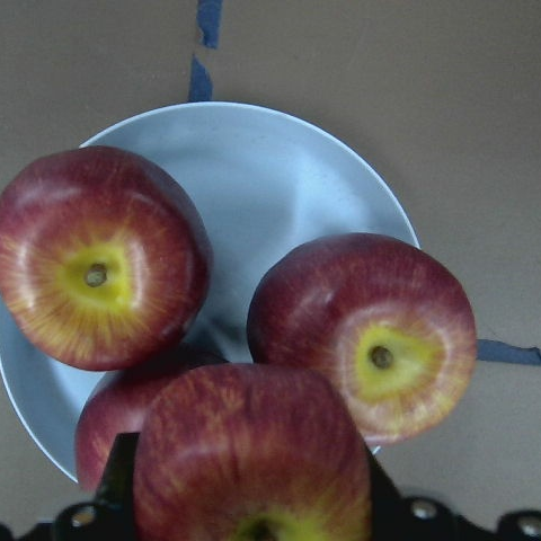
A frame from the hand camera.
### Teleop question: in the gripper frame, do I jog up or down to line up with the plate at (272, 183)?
Up

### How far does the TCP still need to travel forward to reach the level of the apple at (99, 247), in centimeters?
0.8 centimeters

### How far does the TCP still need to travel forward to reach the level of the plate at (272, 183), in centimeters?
7.3 centimeters

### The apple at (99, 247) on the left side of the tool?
Yes

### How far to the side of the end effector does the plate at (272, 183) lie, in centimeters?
1.9 centimeters to the right

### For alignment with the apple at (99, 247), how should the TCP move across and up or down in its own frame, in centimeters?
4.3 centimeters to the left / 6.6 centimeters up

